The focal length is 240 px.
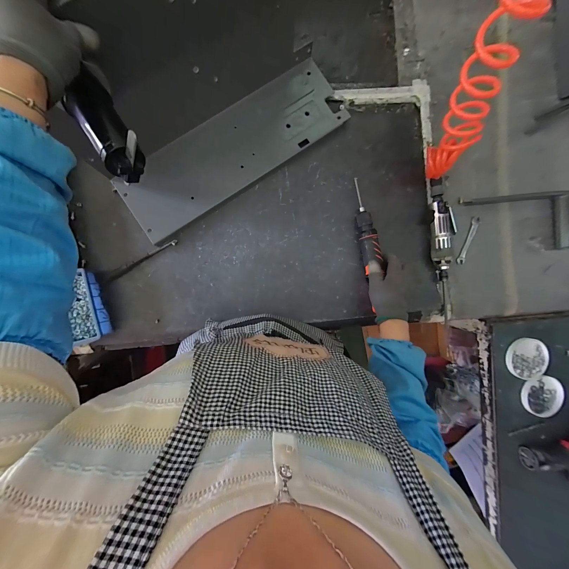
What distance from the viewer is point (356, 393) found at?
26.7 centimetres

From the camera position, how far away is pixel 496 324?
0.632 metres

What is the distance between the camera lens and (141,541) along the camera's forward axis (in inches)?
4.92

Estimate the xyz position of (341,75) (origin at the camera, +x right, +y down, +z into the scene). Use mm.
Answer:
(134, -486, 565)

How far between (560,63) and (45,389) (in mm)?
1198

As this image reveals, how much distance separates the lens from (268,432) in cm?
20.2

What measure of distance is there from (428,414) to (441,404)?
2.459ft

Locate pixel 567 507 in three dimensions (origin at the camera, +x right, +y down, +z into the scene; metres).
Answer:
(0.855, 0.675, 0.734)

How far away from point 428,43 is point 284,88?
1.265ft

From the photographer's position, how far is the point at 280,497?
6.38 inches

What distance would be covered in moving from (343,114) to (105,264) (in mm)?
613

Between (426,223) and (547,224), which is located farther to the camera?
(547,224)

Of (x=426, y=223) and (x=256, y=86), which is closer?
(x=256, y=86)

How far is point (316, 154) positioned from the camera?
55.9 cm

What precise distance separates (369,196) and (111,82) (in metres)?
0.511

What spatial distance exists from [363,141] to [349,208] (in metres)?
0.163

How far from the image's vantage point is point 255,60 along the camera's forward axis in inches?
18.78

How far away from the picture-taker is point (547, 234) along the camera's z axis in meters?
0.644

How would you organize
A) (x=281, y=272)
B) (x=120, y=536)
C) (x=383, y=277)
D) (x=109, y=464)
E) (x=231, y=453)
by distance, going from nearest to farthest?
(x=120, y=536) → (x=109, y=464) → (x=231, y=453) → (x=383, y=277) → (x=281, y=272)

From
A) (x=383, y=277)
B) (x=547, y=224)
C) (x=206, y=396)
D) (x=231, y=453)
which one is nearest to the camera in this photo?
(x=231, y=453)

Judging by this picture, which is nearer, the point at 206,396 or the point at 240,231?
the point at 206,396

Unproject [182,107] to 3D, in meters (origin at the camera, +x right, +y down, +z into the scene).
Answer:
(-0.193, -0.336, 0.461)

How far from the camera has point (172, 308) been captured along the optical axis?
20.99 inches
